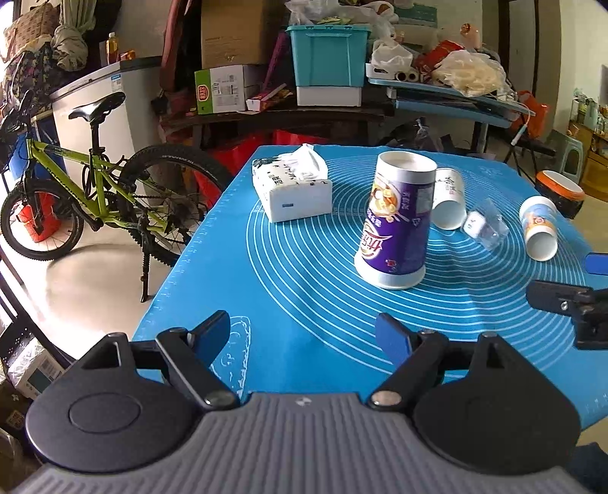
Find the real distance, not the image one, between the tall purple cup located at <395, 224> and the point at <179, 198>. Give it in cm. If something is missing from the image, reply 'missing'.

In the real scene, the tall purple cup located at <395, 224> and the point at <179, 198> are separated by 79 centimeters, point to point.

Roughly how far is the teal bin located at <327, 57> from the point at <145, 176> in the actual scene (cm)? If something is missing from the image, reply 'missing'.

The point at <145, 176> lies at a distance from the teal bin located at <327, 57> of about 84 centimeters.

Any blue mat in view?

Yes

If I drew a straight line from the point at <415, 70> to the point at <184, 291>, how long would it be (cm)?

distance from the point at <415, 70> to the point at <184, 291> is roughly 117 centimeters

